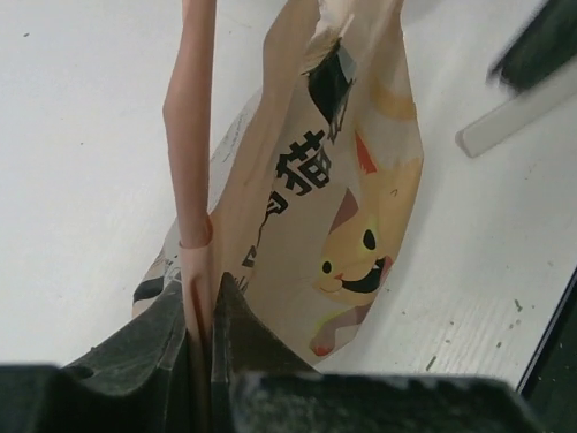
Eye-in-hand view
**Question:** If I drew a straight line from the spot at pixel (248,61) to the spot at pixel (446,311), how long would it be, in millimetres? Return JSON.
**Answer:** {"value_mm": 239}

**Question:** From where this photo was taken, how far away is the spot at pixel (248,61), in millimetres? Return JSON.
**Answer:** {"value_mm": 401}

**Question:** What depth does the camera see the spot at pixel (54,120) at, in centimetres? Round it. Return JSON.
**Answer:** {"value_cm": 41}

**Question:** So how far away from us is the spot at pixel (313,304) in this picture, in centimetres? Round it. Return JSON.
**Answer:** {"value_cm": 26}

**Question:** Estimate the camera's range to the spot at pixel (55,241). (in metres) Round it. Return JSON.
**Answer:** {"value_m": 0.39}

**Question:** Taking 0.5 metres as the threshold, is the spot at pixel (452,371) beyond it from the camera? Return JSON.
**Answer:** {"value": false}

